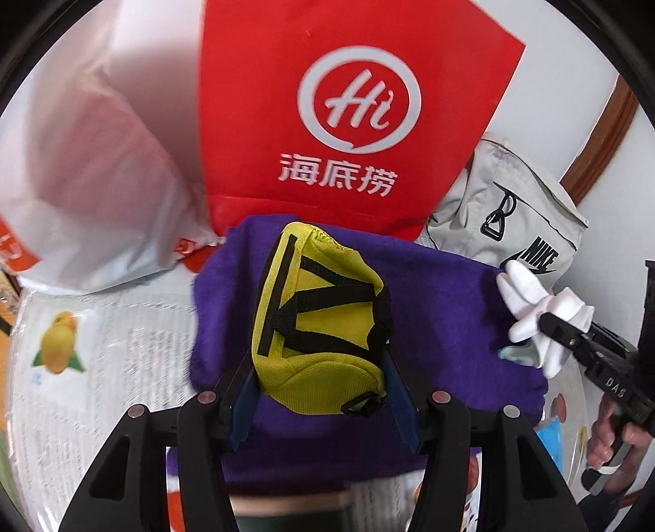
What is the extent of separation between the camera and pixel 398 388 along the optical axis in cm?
8.7

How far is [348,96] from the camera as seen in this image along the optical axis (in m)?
0.13

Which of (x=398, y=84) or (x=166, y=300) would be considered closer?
(x=398, y=84)

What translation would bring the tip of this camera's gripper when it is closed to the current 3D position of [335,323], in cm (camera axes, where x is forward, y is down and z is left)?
(-0.2, -1.5, -0.7)

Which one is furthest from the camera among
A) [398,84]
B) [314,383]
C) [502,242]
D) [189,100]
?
[502,242]

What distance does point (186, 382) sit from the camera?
162mm

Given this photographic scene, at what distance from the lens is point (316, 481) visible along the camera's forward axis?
4.60 inches

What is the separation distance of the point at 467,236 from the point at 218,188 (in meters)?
0.28

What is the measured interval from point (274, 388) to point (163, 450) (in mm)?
53

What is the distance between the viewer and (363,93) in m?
0.13

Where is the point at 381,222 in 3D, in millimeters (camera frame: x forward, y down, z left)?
(237, -61, -57)

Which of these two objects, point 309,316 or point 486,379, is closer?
point 309,316

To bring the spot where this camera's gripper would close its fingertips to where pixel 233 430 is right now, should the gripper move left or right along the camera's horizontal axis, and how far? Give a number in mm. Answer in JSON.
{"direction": "left", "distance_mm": 28}

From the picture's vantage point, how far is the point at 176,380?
161mm

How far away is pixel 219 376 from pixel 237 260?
91mm

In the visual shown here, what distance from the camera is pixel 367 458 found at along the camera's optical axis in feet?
0.51

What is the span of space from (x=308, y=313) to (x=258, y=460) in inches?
3.95

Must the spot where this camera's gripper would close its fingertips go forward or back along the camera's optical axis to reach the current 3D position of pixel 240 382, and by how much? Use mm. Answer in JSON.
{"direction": "back", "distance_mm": 46}

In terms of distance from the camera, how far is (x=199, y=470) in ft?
0.15

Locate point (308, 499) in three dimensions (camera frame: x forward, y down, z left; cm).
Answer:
(10.3, 12.2, 0.8)

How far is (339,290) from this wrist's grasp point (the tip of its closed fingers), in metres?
0.03

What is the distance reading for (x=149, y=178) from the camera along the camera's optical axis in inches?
5.74

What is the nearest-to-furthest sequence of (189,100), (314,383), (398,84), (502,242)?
(314,383)
(398,84)
(189,100)
(502,242)

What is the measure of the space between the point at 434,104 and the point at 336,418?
0.25 m

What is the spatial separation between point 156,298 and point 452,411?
0.748 feet

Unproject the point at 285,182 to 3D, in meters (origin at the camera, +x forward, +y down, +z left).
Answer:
(0.194, -0.084, 0.031)

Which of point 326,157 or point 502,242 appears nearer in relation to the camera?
point 326,157
